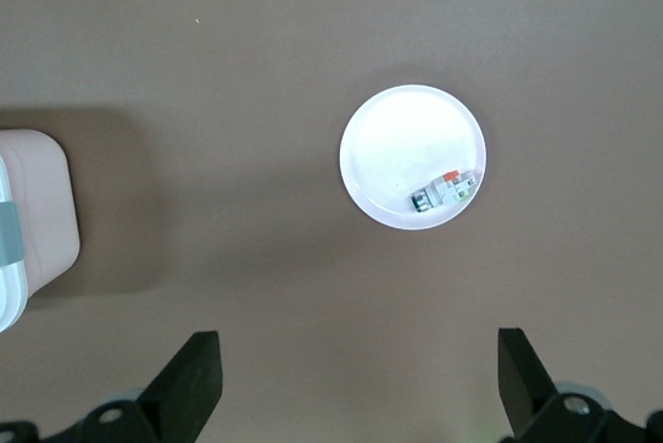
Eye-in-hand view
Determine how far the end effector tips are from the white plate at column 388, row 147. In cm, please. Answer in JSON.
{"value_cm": 44.8}
